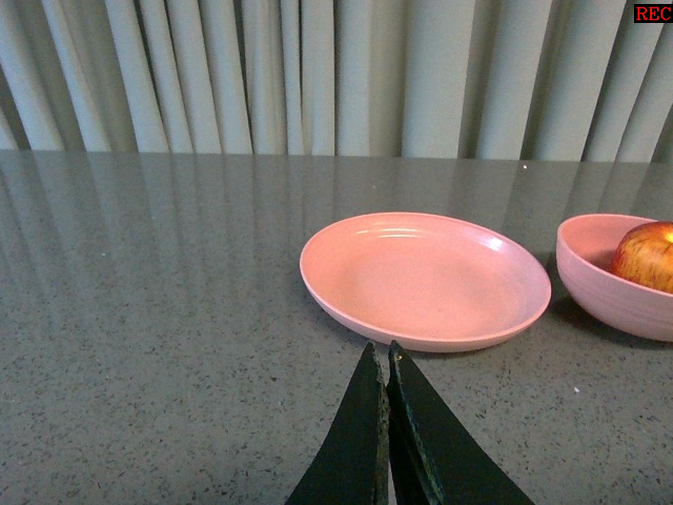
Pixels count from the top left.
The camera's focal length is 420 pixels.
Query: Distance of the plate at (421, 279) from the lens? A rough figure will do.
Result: 35 centimetres.
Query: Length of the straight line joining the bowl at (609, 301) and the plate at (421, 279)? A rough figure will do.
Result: 13 centimetres.
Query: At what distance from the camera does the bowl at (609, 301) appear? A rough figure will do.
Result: 27 centimetres.
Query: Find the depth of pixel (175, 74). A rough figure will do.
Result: 64 centimetres.
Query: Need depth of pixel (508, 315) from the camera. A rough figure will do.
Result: 30 centimetres.
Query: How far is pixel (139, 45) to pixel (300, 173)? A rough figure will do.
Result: 31 centimetres.
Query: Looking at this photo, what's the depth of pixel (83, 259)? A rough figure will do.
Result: 38 centimetres.
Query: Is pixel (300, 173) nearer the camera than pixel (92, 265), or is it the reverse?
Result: Pixel (92, 265).
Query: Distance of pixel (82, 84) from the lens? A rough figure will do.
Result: 65 centimetres.
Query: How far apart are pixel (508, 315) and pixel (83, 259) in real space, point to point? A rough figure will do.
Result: 37 centimetres.
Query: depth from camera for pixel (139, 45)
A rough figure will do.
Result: 62 centimetres.
